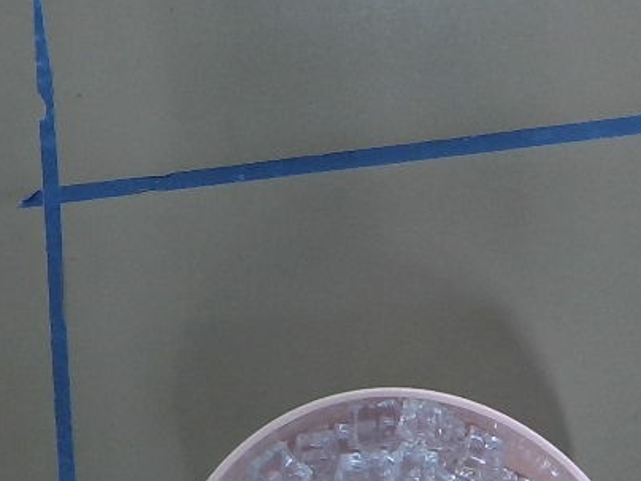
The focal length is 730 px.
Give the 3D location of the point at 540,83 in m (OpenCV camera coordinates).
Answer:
(0.121, -0.087, 0.398)

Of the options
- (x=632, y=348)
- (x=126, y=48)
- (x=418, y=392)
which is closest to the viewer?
(x=418, y=392)

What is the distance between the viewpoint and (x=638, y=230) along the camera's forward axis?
1.279ft

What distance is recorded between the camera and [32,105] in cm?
43.5

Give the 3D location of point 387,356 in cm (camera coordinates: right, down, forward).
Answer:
(3.7, 6.3, 40.5)

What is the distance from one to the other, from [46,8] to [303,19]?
0.157 meters

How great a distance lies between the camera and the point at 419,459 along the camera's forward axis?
348mm

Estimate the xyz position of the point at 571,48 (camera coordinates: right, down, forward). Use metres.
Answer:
(0.139, -0.106, 0.396)

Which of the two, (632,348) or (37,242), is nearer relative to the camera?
(632,348)

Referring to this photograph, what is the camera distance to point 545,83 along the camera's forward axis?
397 mm

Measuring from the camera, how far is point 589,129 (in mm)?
394

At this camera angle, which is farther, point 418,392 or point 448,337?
point 448,337

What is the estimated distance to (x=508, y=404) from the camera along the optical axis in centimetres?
39.7

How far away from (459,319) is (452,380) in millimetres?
32

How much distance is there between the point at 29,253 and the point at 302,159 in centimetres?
16.9

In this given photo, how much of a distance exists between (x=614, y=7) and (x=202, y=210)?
257 mm

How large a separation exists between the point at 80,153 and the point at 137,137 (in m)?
0.036

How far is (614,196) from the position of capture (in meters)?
0.392

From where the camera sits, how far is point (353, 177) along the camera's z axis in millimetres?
410

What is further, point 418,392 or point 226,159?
point 226,159

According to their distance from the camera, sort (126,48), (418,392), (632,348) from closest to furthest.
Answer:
(418,392) → (632,348) → (126,48)

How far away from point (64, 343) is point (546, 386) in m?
0.270

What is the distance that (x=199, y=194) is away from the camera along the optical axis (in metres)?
0.421
